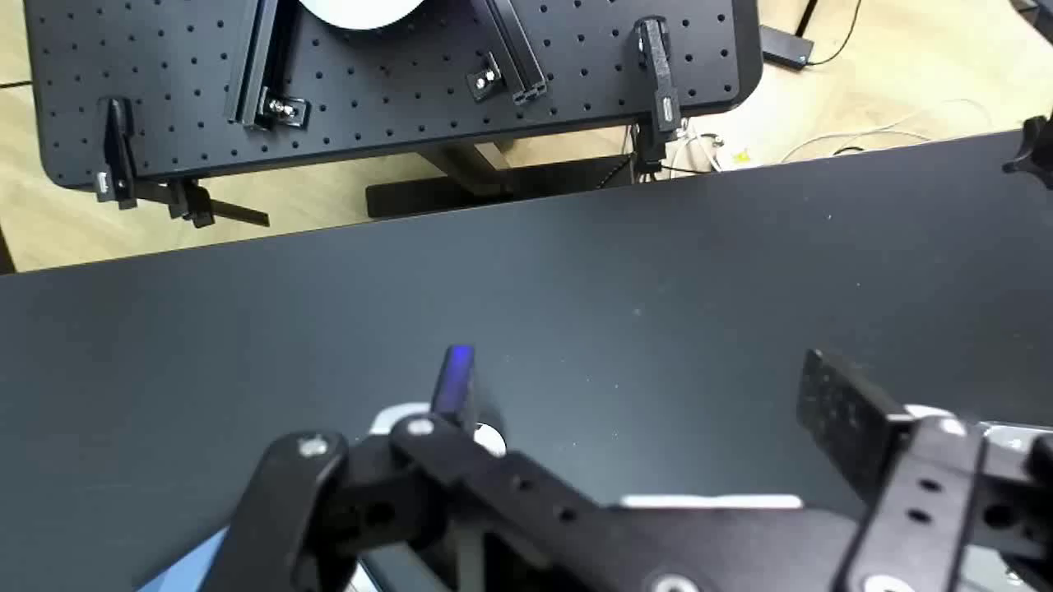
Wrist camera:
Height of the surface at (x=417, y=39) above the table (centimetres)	0.0
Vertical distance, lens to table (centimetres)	58.5
